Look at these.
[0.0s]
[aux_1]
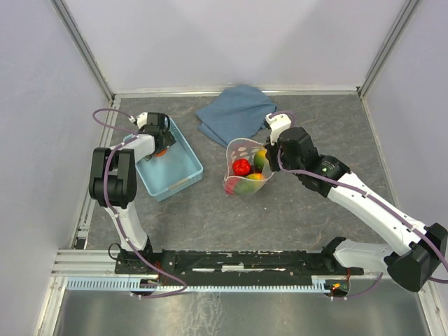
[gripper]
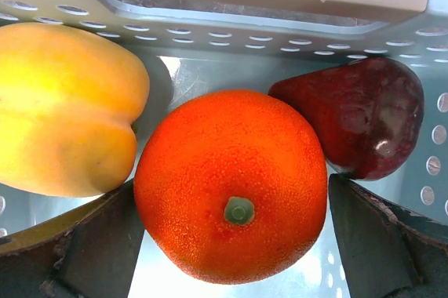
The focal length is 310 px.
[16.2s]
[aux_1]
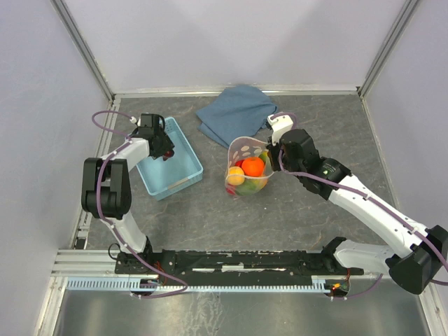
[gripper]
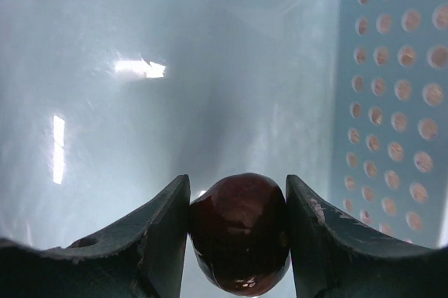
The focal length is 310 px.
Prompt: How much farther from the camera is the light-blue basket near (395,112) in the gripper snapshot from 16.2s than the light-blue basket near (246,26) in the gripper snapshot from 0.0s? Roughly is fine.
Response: 46 millimetres

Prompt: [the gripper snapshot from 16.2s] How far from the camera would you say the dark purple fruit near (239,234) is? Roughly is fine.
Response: 114 millimetres

